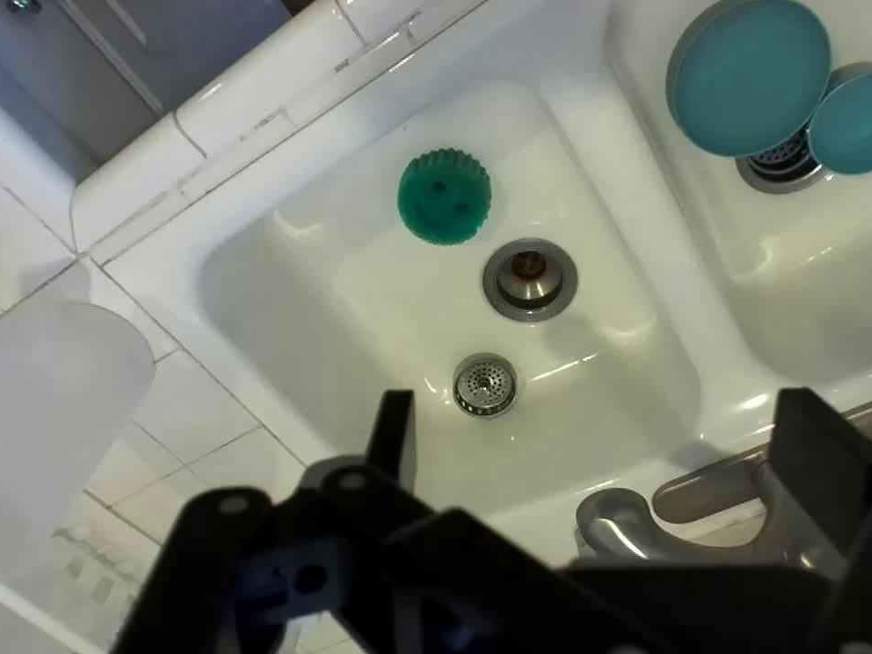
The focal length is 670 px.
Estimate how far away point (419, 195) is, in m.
0.70
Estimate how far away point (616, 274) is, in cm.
78.2
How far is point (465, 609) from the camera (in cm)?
8.2
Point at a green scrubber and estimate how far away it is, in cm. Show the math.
Pixel: (445, 184)
Edges: (444, 149), (444, 244)
Span in the image = 244 - 149 = 95 px
Actual span ≈ 10.1 cm
Distance = focal length * actual span / span in the image = 670 * 10.1 / 95 = 71.2 cm
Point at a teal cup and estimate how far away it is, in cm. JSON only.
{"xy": [865, 123], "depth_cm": 64.7}
